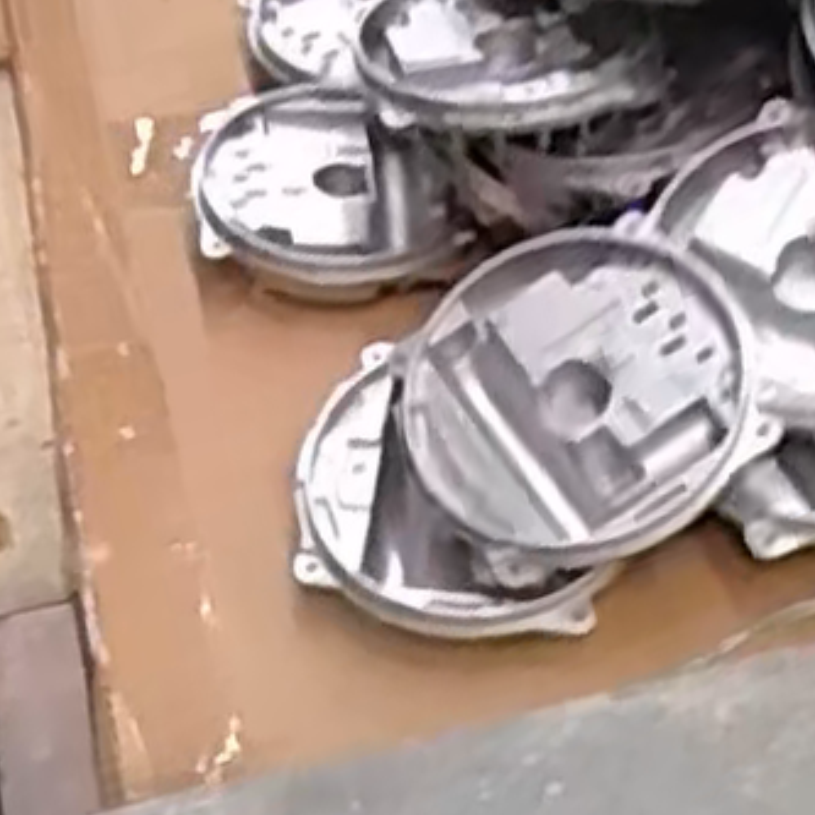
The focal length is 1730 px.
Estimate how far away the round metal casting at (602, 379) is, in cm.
53.8
